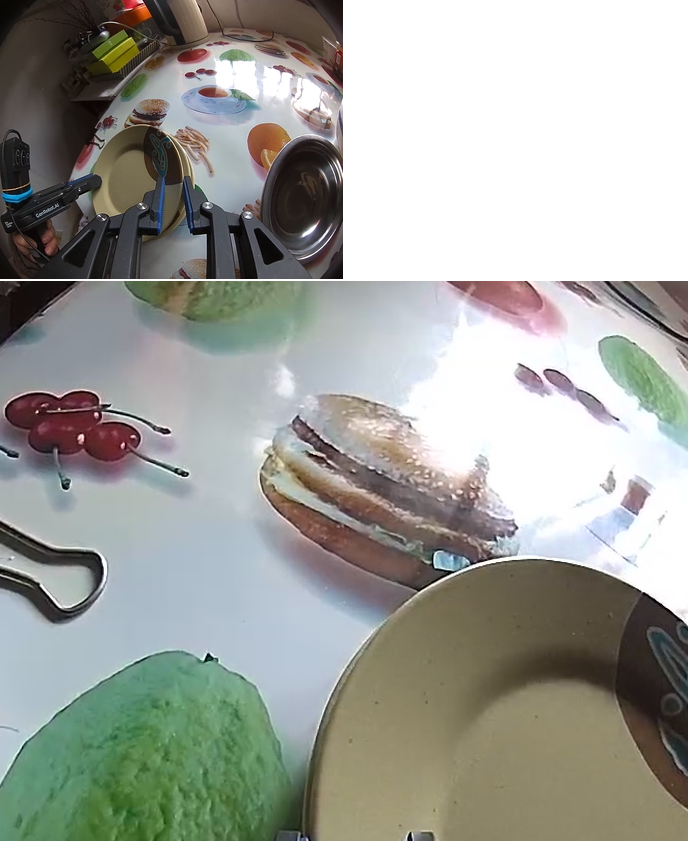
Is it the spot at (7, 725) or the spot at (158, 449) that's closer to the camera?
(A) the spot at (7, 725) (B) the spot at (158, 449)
A
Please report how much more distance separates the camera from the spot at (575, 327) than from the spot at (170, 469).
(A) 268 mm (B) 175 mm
B
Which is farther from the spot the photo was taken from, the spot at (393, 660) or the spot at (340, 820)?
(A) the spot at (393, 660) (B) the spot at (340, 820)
A
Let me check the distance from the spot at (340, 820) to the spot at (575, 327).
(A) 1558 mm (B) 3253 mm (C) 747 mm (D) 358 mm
D
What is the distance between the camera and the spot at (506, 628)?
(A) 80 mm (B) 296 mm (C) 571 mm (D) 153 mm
D
